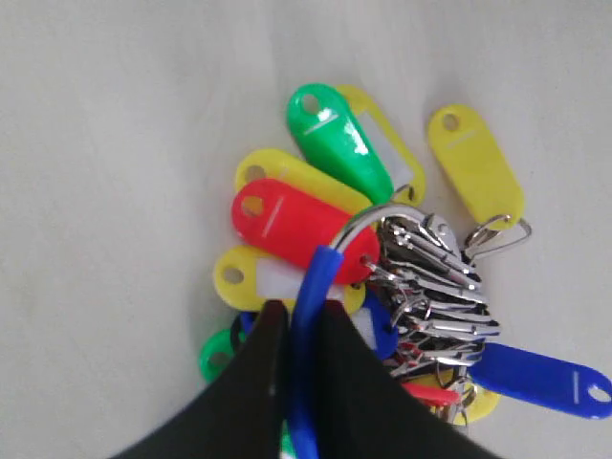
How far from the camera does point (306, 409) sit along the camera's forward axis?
100mm

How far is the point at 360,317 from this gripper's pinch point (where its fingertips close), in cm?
2.4

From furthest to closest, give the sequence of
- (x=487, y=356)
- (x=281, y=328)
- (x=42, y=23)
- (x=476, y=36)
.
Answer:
(x=476, y=36) → (x=487, y=356) → (x=42, y=23) → (x=281, y=328)

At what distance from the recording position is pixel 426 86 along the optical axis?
0.17m

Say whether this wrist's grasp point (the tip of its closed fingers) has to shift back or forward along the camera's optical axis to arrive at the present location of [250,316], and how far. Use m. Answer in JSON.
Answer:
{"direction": "forward", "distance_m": 0.020}

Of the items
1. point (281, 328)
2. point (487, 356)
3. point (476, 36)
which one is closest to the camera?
point (281, 328)

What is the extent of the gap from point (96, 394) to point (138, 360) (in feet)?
0.05

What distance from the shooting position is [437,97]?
0.17 metres

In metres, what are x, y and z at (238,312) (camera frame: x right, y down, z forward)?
(-0.021, 0.032, 0.149)

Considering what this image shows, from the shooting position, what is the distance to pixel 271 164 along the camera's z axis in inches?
5.53

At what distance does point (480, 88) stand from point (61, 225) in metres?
0.15

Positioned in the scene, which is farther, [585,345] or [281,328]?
[585,345]

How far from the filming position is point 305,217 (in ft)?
0.45

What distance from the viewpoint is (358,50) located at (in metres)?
0.16

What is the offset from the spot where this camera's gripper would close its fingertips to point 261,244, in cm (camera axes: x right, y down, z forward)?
(-1.2, -2.2, 1.7)

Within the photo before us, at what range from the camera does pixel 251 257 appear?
0.14m

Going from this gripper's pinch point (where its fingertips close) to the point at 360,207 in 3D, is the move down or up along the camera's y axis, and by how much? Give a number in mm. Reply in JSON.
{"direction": "up", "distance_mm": 33}

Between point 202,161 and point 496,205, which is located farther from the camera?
point 496,205

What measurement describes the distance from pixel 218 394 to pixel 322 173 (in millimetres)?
83

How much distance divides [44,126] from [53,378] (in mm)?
70

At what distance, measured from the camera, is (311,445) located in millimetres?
99

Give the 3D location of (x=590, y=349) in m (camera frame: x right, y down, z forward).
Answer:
(0.120, 0.059, 0.200)

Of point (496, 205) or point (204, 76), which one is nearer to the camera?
point (204, 76)

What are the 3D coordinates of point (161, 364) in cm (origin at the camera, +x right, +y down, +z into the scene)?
(-4.3, 4.6, 14.2)

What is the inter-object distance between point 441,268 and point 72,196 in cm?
11.1

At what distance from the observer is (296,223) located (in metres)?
0.14

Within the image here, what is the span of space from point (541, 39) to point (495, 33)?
0.02 metres
